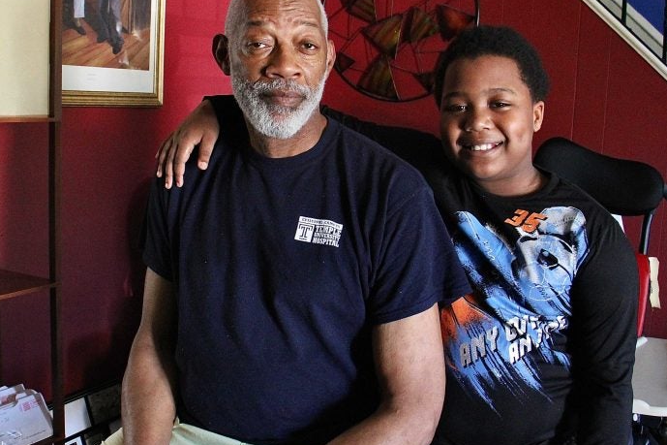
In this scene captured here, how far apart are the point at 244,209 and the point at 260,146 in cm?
14

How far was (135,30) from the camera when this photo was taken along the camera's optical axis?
272 cm

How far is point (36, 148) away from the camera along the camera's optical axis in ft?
7.77

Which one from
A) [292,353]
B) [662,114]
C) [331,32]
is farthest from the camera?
[331,32]

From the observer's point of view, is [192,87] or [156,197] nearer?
[156,197]

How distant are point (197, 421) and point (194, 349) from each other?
0.16m

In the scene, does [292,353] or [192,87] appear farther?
[192,87]

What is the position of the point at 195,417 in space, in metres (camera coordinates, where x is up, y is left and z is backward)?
(-0.41, 0.29, -1.56)

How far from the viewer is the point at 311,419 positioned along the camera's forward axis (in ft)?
4.83

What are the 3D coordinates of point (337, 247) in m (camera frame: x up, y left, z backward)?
(-0.05, -0.01, -1.44)

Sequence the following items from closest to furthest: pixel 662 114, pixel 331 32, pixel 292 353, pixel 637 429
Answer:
pixel 292 353 → pixel 637 429 → pixel 662 114 → pixel 331 32

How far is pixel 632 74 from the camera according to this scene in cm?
289

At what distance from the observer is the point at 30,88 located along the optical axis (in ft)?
6.53

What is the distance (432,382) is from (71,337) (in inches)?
65.1

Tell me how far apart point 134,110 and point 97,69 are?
261mm

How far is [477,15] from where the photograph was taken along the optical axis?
310cm

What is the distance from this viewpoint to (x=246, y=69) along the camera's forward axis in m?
1.55

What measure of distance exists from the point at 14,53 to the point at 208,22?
1376mm

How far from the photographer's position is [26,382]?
247cm

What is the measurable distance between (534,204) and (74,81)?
64.1 inches

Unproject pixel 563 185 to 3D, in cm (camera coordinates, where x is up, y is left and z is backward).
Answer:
(8, -48, -161)

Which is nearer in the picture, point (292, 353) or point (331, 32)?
point (292, 353)

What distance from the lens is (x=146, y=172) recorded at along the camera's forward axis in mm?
2869
